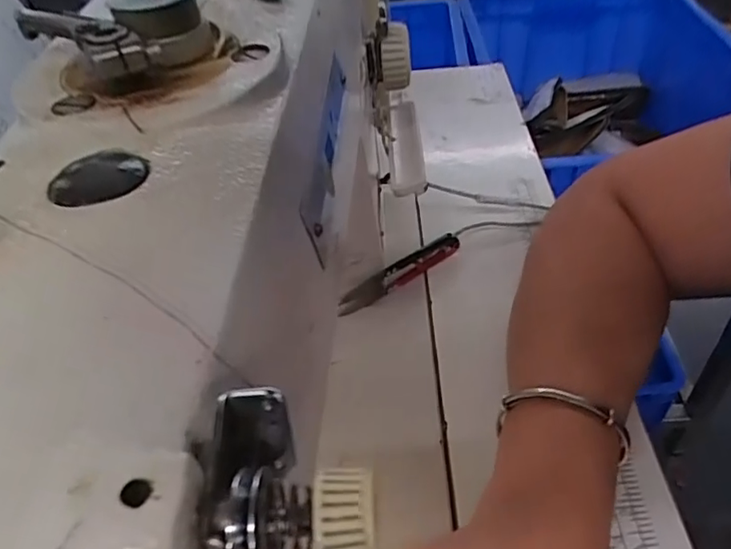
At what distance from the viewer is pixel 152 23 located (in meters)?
0.167

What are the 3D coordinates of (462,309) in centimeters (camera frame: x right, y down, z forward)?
(6.8, 2.4, 39.7)

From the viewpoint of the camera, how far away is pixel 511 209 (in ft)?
1.480

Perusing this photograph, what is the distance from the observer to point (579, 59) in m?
0.973

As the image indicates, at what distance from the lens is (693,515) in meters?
0.988

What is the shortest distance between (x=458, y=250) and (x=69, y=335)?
1.148ft

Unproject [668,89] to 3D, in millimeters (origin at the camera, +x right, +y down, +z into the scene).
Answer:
(497, -303, 923)

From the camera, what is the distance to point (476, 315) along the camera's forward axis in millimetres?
392

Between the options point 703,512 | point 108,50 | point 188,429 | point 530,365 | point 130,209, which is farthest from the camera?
point 703,512

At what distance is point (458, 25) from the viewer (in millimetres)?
949

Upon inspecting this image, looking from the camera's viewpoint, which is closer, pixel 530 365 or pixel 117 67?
pixel 117 67

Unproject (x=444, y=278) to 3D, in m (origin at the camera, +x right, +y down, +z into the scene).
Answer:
(0.058, 0.003, 0.419)

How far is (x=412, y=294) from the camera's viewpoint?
0.412 m

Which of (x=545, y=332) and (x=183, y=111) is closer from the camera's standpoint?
(x=183, y=111)

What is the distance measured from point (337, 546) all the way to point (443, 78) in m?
0.568

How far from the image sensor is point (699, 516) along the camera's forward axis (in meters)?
0.993

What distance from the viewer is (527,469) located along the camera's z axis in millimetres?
254

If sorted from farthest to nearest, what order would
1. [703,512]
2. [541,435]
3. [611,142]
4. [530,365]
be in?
[703,512] → [611,142] → [530,365] → [541,435]

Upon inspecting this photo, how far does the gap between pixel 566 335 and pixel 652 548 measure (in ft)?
0.359

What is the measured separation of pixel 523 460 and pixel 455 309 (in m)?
0.152

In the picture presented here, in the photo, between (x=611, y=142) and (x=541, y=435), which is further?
(x=611, y=142)

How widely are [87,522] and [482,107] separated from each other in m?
0.570

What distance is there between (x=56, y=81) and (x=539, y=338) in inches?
9.85
